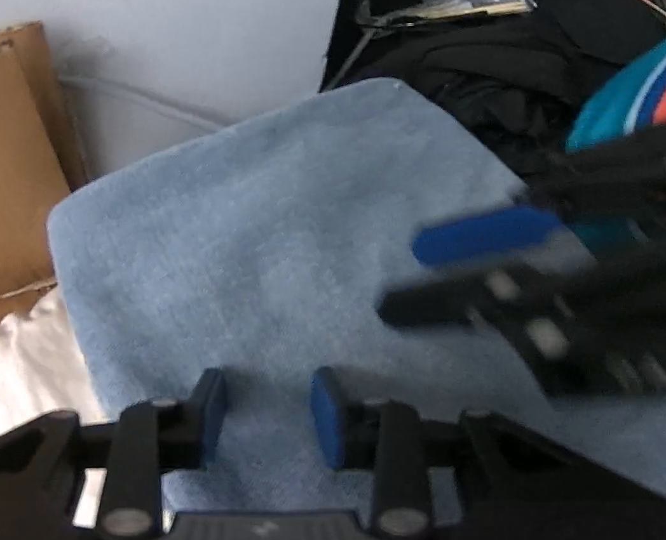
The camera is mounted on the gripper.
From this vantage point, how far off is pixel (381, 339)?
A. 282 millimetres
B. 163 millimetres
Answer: B
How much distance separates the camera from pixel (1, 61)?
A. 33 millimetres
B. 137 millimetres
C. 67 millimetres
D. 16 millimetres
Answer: B
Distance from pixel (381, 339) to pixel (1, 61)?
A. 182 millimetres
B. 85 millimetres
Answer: A
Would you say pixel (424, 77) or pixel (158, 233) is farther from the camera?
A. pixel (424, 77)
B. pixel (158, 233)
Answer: A
